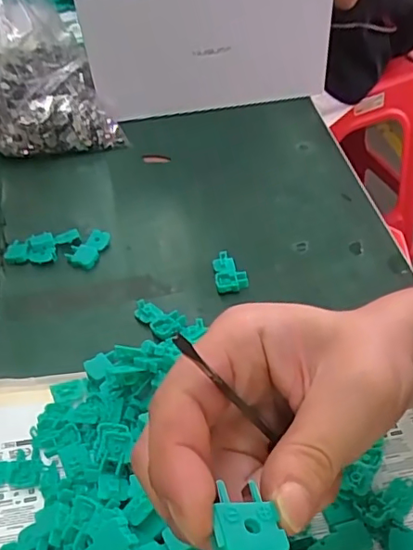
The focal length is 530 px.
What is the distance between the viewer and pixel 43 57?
2.100 feet

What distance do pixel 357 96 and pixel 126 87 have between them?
665 mm

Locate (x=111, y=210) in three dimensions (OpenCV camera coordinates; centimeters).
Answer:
(-8.8, -5.4, 53.5)

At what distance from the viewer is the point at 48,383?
1.275ft

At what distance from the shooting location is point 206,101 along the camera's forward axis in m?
0.65

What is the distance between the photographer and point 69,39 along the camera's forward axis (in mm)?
676

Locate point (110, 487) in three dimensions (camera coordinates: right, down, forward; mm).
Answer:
(-55, 122, 286)

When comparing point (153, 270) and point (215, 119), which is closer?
point (153, 270)

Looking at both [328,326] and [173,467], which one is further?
[328,326]

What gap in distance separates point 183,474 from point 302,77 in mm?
587

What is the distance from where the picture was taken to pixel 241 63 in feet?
2.08

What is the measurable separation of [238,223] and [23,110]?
249 millimetres

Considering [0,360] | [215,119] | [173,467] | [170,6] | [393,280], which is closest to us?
[173,467]

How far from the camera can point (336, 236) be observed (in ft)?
1.61

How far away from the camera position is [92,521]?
26.5 cm

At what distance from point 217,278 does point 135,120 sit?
27.5 centimetres

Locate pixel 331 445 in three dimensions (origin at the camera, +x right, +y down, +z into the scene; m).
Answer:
(0.041, 0.056, 0.164)

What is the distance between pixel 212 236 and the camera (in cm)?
50.1

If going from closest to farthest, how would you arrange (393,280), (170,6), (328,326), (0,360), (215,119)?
(328,326) < (0,360) < (393,280) < (170,6) < (215,119)

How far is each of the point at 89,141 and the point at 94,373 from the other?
30.4 centimetres

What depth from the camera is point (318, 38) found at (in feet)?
2.06

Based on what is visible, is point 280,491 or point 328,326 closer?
point 280,491

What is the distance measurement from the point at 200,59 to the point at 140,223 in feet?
0.67
